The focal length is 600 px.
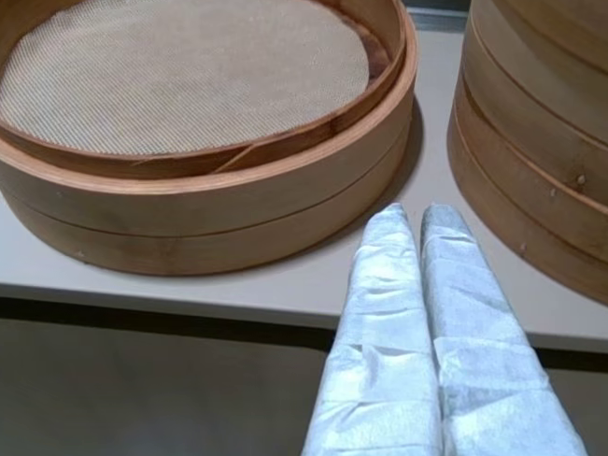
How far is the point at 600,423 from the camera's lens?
13.54 inches

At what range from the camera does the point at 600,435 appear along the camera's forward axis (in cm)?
35.4

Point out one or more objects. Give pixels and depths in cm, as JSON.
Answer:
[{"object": "low steamer", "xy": [184, 215], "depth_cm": 29.1}]

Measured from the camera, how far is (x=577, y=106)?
0.247 meters

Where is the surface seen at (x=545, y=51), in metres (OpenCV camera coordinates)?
(0.104, -0.076, 0.249)

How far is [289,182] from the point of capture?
29.2 centimetres

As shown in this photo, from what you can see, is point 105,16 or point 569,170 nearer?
point 569,170

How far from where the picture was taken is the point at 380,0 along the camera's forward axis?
38.3cm

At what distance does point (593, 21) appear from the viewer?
0.723 ft

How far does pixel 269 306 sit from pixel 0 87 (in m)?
0.222

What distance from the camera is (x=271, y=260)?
324 millimetres

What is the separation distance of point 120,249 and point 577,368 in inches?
9.71

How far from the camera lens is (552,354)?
1.029ft

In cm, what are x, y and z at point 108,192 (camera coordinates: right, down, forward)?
(-8.8, -1.6, 28.3)

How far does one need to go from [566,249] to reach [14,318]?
0.981ft

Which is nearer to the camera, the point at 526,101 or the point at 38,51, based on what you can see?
the point at 526,101

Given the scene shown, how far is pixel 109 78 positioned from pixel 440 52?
24.0 centimetres
